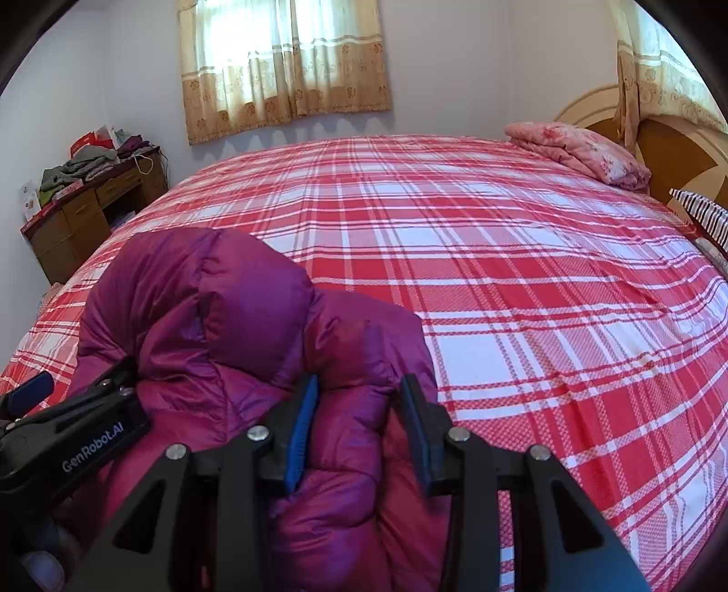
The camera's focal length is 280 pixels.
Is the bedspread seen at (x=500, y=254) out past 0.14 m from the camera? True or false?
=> true
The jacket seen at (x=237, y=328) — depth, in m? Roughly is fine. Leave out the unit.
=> 0.11
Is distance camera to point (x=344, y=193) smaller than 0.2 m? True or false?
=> false
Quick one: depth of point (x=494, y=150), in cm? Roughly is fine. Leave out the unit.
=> 72
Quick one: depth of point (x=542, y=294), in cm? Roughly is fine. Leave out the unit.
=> 21
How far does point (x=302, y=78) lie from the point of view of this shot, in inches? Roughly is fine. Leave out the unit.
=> 54
